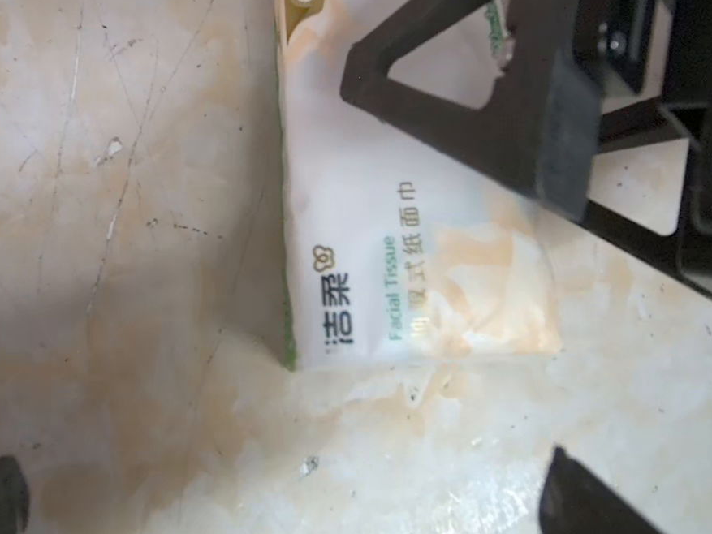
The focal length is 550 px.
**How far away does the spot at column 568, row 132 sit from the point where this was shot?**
It's roughly 98 mm from the lens.

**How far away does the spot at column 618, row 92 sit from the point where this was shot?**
It's roughly 101 mm from the lens.

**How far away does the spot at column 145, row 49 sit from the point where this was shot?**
It's roughly 223 mm from the lens.

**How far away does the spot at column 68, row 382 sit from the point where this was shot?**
It's roughly 199 mm from the lens.

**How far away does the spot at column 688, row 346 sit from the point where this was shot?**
It's roughly 272 mm from the lens.

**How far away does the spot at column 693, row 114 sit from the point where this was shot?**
It's roughly 106 mm from the lens.

